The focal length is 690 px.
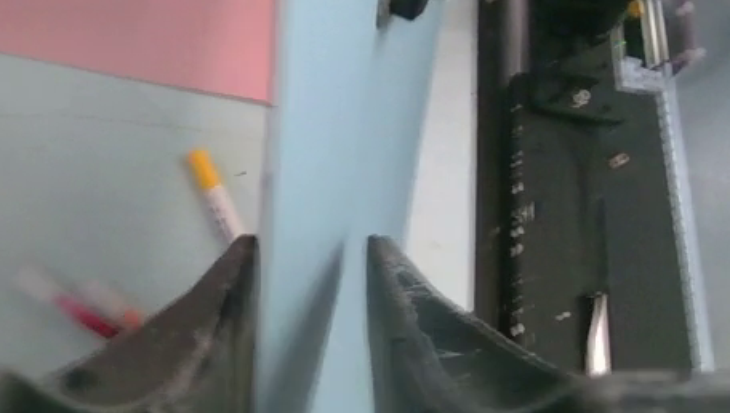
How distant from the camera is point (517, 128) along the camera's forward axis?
505mm

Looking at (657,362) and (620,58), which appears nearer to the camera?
(657,362)

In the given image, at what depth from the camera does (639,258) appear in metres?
0.479

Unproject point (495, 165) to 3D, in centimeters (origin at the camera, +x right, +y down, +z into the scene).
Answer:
(9.2, -3.0, 49.8)

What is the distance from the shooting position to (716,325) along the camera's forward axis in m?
0.470

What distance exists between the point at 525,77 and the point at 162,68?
269mm

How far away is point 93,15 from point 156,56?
58 millimetres

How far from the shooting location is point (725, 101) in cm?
56.0

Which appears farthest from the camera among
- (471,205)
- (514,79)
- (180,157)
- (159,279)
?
(514,79)

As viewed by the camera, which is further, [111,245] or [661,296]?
[661,296]

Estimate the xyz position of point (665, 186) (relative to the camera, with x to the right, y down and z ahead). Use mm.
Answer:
(215, -15, 508)

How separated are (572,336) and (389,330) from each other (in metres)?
0.376

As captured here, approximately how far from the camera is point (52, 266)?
0.400 m

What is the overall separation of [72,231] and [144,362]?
36.5 centimetres

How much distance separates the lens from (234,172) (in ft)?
1.476

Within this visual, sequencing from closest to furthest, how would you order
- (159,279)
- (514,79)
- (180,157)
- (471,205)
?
(159,279), (180,157), (471,205), (514,79)

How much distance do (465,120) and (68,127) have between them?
0.276 meters

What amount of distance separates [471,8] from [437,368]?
514mm

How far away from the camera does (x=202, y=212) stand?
0.434 meters

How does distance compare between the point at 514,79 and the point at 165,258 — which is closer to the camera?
the point at 165,258

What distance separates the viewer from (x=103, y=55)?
0.466 meters

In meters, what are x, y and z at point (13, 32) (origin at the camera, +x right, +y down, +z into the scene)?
(-0.246, -0.122, 0.458)

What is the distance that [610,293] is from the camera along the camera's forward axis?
1.520 feet
